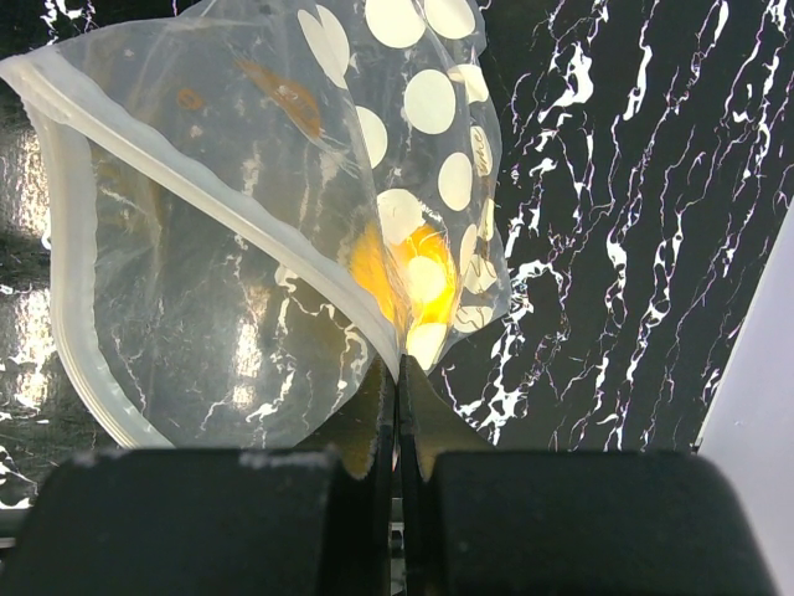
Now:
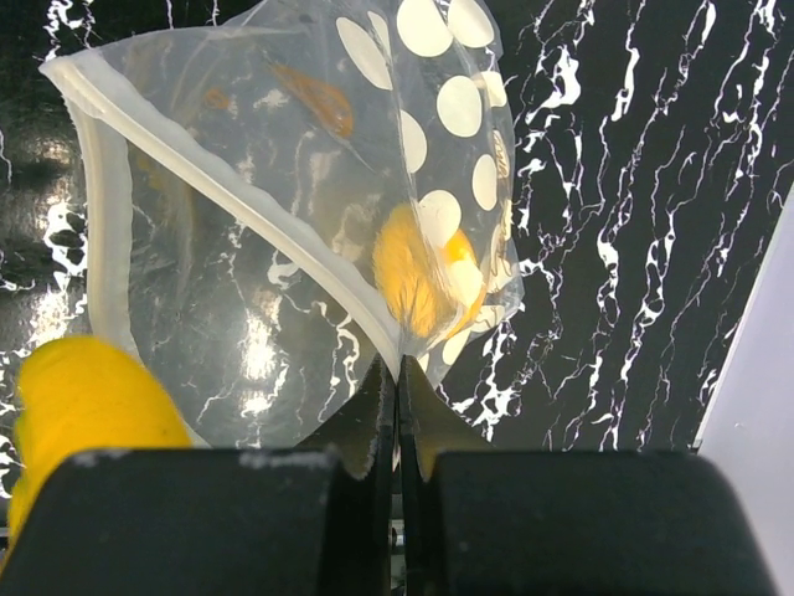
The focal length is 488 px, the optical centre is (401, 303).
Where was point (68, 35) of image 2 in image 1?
[67, 25]
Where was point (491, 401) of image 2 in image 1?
[499, 403]
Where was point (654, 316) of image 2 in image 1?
[660, 316]
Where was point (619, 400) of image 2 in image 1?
[624, 401]
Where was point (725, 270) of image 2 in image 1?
[730, 270]
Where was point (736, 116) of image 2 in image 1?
[745, 115]
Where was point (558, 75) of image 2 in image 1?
[572, 72]
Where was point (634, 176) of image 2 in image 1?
[644, 177]
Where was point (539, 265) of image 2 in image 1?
[548, 266]
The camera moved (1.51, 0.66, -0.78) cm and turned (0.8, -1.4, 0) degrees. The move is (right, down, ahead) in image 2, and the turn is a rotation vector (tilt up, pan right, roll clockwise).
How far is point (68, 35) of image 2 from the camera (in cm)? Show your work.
Same point in image 1: (67, 25)
Lens distortion: small
Corrected for the turn = (67, 25) rotated by (-0.8, 1.4, 0) degrees = (87, 38)
Disparity in x = 87 − 68 = 19 px
Pixels from centre = 87 − 401 = -314 px
Depth = (focal length × move right − pixels from centre × move ahead) / disparity = (488 × 1.51 − (-314) × (-0.78)) / 19 = (736.88 − 244.92) / 19 = 491.96 / 19 = 25.9 cm
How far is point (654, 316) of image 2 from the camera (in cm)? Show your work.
Same point in image 1: (660, 316)
Lens distortion: small
Corrected for the turn = (660, 316) rotated by (-0.8, 1.4, 0) degrees = (676, 323)
Disparity in x = 676 − 654 = 22 px
Pixels from centre = 676 − 401 = 275 px
Depth = (focal length × move right − pixels from centre × move ahead) / disparity = (488 × 1.51 − 275 × (-0.78)) / 22 = (736.88 − (-214.5)) / 22 = 951.38 / 22 = 43.2 cm
